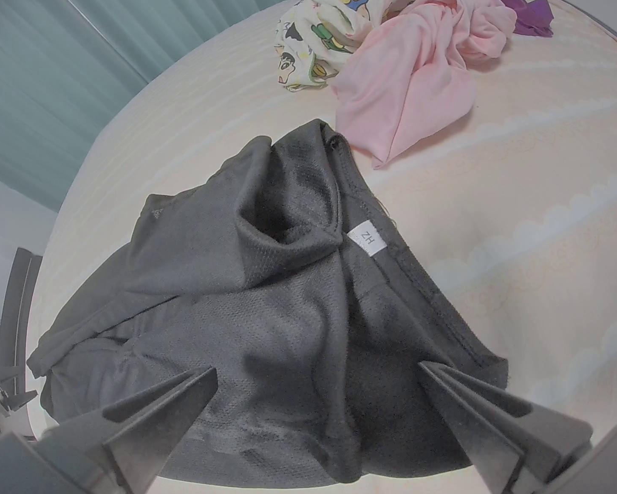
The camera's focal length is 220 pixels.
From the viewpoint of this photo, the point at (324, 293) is 11 cm away.
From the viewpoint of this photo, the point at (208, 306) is 13 cm away.
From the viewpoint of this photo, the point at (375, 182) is 14 cm away.
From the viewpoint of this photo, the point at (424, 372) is 8 cm away.
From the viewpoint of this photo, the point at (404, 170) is 13 cm away.
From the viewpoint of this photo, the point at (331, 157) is 15 cm away.
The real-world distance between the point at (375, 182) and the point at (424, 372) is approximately 11 cm.
